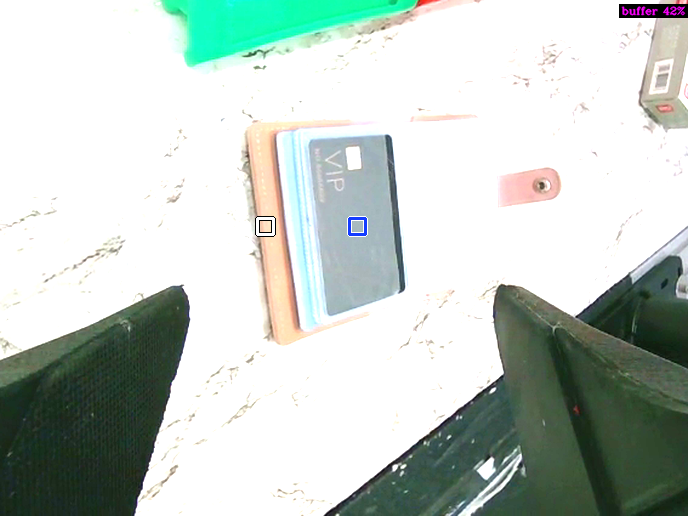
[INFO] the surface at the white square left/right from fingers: Left by 1.5 inches.
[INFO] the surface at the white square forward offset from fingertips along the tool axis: 2.9 inches.
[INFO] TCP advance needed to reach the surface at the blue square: 3.6 inches.
